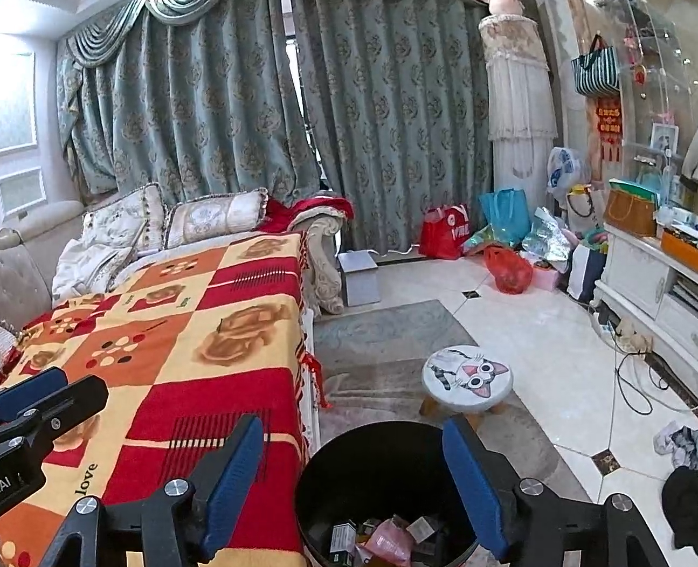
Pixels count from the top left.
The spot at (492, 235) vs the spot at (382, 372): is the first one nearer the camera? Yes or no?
no

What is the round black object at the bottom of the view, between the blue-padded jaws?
A trash bin

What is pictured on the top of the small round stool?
It has a cartoon cat with big pink eyes on a white background.

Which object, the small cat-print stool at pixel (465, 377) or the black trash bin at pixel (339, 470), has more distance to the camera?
small cat-print stool

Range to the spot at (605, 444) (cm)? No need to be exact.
70

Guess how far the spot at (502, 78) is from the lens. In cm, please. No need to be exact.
173

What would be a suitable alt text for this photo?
A gripper's view of a cluttered bedroom with a bed, drawn curtains and bags piled on the floor.

